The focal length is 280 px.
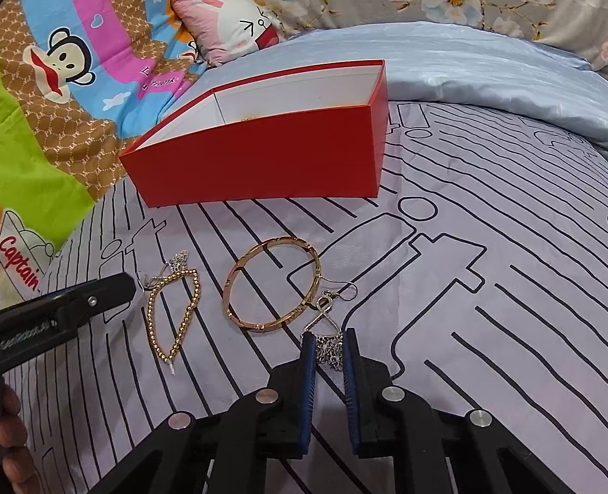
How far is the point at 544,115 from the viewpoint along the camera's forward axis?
0.23 m

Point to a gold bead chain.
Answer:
(176,316)

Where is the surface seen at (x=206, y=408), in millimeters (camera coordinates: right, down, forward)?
(-49, 76, 116)

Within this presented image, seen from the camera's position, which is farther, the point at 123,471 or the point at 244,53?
the point at 244,53

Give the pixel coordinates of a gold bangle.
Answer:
(273, 291)

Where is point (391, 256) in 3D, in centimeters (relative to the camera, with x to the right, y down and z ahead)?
(4.8, 0.5, 15.0)

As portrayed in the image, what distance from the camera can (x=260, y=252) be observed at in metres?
0.18

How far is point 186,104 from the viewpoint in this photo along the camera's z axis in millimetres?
297

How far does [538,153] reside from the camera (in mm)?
193

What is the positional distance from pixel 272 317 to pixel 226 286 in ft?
0.12

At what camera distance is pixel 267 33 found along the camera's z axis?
0.85 m

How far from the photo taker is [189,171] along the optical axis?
0.21 metres

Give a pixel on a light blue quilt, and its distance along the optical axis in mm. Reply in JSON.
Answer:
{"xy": [511, 82], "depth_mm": 269}

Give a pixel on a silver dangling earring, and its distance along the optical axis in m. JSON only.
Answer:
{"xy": [330, 325], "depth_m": 0.132}

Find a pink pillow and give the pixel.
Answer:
(231, 27)

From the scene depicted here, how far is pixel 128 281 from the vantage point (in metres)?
0.15

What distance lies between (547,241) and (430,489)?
0.17 meters

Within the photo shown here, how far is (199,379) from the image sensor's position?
0.13 m

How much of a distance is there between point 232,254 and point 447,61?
0.46 metres

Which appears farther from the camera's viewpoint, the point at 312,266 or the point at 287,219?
the point at 287,219

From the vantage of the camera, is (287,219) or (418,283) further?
(287,219)

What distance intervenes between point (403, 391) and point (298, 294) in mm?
86
